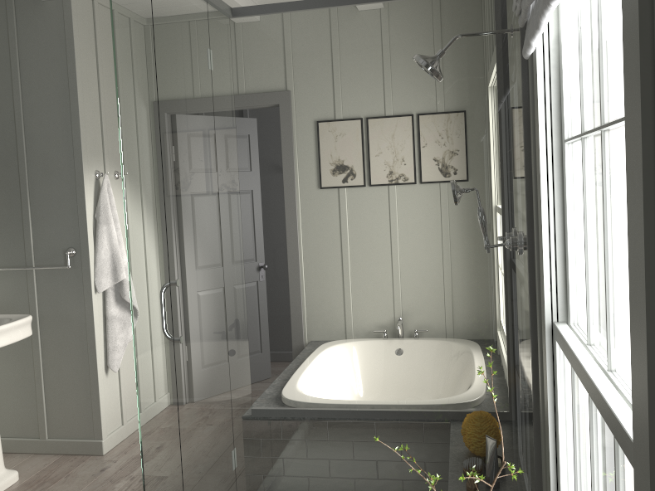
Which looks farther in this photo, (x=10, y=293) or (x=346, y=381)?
(x=10, y=293)

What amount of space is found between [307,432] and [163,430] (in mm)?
452

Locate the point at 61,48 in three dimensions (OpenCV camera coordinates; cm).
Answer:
(-154, -114, 418)

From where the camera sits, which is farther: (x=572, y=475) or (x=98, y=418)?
(x=98, y=418)

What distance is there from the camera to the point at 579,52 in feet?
4.77

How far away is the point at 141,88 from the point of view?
217 cm

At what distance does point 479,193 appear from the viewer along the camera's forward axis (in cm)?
202

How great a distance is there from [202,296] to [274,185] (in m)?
0.40

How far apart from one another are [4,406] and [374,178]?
11.1ft

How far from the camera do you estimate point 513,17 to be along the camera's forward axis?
6.46 ft

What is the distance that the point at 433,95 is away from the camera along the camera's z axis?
2022 millimetres

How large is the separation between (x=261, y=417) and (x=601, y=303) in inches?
45.8

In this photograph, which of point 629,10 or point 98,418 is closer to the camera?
point 629,10

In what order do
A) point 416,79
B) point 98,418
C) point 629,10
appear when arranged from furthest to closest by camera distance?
1. point 98,418
2. point 416,79
3. point 629,10

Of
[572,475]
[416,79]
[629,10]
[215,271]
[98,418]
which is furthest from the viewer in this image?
[98,418]

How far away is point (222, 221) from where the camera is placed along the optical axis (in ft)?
7.09

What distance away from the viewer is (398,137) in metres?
2.05

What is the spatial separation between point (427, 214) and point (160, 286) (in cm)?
83

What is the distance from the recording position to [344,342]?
6.98ft

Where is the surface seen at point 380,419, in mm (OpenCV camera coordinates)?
(152, 501, 2128)

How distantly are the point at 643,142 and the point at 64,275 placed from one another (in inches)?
158

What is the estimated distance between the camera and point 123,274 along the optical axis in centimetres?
437

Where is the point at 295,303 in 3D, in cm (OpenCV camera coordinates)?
(-10, 17, 214)
